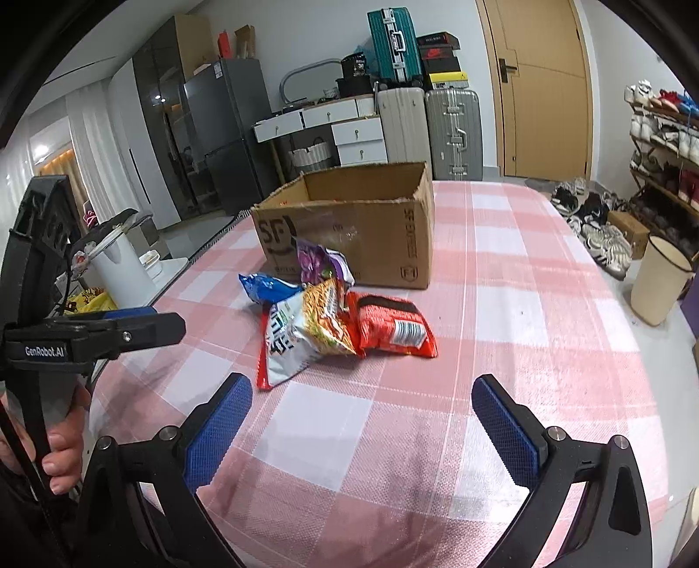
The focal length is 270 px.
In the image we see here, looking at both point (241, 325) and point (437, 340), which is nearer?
point (437, 340)

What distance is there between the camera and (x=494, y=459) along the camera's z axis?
0.154 m

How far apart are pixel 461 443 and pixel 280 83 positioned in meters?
2.892

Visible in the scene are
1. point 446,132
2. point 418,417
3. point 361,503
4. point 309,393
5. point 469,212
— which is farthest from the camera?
point 446,132

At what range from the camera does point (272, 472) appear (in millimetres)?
173

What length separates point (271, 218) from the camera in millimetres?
303

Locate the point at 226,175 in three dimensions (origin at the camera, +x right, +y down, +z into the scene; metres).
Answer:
(-1.321, -1.226, 2.151)

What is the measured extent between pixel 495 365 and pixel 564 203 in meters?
1.879

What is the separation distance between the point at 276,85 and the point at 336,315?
2.776m

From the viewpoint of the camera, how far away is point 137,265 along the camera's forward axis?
62.4 centimetres

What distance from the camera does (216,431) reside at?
7.6 cm

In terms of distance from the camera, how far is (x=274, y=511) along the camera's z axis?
0.147 meters

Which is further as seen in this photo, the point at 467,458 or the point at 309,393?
the point at 309,393

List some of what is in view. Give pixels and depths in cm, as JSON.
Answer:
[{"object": "red packet", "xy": [393, 328], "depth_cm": 22.4}, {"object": "orange noodle packet", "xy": [328, 319], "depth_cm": 22.9}]

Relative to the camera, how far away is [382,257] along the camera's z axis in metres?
0.293

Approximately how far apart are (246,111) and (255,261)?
2.261m

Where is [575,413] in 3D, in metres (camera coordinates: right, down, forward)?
(0.180, 0.094, 0.159)

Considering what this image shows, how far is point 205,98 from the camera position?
5.207ft
